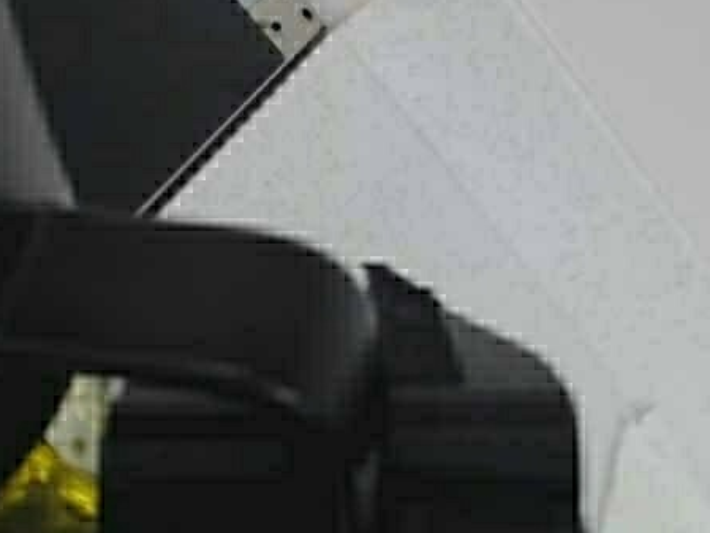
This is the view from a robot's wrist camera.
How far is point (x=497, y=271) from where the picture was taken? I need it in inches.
roughly 21.8 in
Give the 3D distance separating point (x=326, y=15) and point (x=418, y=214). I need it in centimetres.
roughly 11.7 cm
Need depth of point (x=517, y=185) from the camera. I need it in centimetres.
roughly 53.6 cm
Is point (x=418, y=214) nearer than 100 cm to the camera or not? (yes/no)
yes
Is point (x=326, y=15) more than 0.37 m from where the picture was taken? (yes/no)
yes
